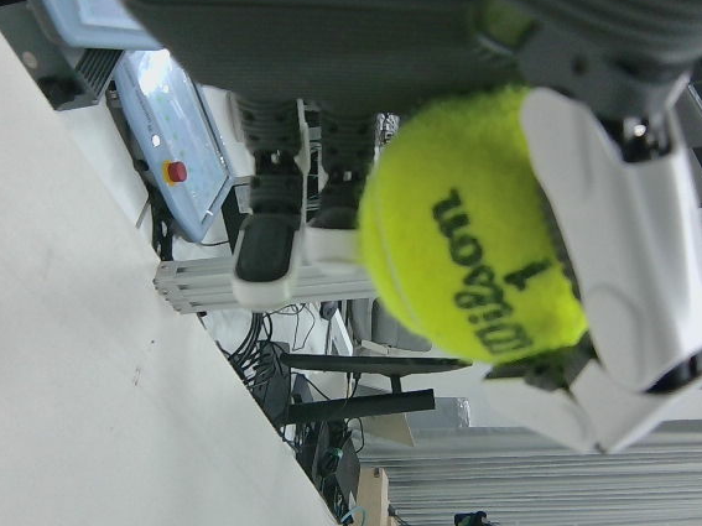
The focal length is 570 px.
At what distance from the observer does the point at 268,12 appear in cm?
8.3

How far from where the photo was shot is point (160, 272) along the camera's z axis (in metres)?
0.650

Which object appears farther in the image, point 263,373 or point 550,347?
point 263,373

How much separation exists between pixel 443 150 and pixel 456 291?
0.083 feet

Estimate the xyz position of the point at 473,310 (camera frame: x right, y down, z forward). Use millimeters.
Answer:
(22, 9, 104)

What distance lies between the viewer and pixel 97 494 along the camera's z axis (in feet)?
1.718

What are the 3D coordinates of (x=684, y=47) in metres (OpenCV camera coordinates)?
(0.037, -0.024, 0.062)

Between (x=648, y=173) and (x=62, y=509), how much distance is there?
0.539 metres

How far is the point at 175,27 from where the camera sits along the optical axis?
3.45 inches

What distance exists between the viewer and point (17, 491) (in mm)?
437

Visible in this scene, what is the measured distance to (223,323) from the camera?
3.225 feet

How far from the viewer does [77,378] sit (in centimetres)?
51.1

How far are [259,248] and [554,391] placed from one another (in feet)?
0.317

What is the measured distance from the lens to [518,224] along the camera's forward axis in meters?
0.098

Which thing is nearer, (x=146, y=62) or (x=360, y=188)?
(x=360, y=188)

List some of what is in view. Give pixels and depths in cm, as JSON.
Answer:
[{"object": "ball", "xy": [476, 253], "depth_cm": 10.0}]

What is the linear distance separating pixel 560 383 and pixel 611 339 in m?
0.020

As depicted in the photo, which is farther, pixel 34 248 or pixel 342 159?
pixel 34 248
